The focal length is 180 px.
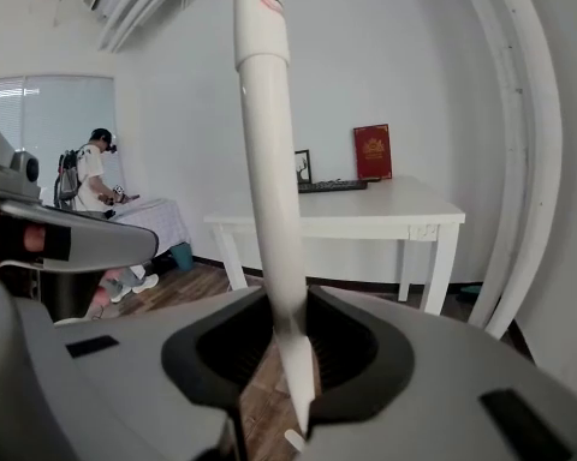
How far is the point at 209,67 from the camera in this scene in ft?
3.17

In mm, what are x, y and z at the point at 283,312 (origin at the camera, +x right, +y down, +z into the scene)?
(-3, 48, 103)

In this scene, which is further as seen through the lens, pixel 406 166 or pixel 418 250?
pixel 418 250

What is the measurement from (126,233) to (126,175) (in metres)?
2.43

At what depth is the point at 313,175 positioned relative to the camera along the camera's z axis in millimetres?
1005

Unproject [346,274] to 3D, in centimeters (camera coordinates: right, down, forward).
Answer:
(37.7, 29.3, 116.3)

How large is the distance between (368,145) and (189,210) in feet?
5.33

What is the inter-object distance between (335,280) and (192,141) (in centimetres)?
154.7

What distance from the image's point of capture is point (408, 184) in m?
0.64

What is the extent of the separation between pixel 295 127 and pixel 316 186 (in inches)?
16.85

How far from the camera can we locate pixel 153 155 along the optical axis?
161.3 cm

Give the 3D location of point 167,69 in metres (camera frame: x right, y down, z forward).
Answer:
(-1.181, -1.469, 1.121)

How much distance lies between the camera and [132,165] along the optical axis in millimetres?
1685

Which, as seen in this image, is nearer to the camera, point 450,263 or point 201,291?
point 450,263

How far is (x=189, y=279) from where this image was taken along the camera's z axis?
5.340ft

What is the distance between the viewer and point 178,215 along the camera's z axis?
1.76 m

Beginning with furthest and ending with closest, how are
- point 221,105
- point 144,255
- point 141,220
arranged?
point 141,220
point 221,105
point 144,255

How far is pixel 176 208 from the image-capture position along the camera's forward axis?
1733 millimetres

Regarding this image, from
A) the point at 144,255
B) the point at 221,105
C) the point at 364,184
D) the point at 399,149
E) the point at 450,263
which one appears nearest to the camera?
the point at 144,255

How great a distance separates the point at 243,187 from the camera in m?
1.25

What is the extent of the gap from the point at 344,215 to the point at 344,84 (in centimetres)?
77.8

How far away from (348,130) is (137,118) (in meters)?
2.38

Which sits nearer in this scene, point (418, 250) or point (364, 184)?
point (364, 184)
